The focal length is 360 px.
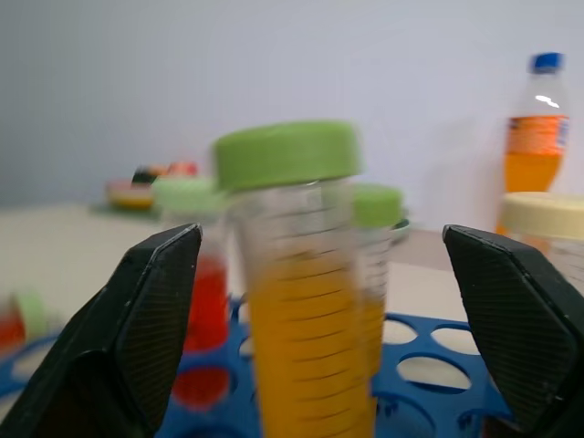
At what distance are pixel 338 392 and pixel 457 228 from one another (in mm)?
54

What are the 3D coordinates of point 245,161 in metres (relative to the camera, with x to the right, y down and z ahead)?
(-0.010, -0.013, 0.085)

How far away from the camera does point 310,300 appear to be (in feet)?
0.297

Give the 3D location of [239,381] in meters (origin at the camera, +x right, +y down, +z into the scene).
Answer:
(-0.019, 0.067, 0.145)

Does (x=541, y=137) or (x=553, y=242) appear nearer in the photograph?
(x=553, y=242)

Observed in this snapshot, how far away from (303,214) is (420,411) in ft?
0.333

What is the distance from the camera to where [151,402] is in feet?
0.214

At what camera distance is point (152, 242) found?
81 millimetres

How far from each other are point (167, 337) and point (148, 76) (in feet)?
2.842

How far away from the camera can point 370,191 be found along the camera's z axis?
5.79 inches

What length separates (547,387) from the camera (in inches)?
2.45

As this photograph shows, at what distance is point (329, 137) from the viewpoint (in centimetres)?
8.5

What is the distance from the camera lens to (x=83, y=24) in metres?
0.859

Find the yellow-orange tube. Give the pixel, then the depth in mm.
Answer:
[307,319], 92 mm

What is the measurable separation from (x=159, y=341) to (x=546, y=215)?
5.35 inches

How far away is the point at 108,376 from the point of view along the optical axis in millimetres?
57

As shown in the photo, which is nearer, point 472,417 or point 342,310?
point 342,310

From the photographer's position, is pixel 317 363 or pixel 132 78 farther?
pixel 132 78
